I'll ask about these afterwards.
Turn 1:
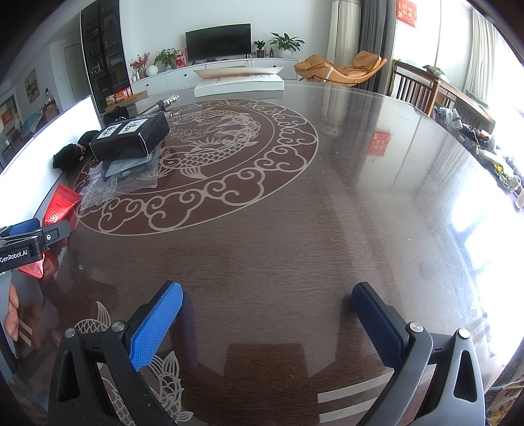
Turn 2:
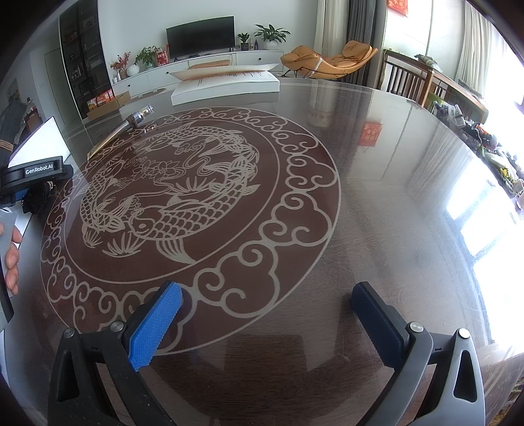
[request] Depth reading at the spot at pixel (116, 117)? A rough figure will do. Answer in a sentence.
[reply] That's 33 cm.
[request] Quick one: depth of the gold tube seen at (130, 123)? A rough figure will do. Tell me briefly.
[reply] Around 24 cm.
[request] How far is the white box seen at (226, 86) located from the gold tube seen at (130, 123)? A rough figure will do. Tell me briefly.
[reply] About 18 cm, straight-line.
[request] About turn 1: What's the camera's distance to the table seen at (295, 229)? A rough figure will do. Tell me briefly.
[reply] About 14 cm.
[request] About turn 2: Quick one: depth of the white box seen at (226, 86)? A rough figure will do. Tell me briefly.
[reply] About 30 cm from the camera.
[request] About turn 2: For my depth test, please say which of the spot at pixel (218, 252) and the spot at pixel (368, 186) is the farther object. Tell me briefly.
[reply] the spot at pixel (368, 186)
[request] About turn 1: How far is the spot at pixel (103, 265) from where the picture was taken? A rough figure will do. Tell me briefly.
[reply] Maybe 12 cm.
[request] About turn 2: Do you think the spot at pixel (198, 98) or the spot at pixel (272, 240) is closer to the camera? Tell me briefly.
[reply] Looks like the spot at pixel (272, 240).
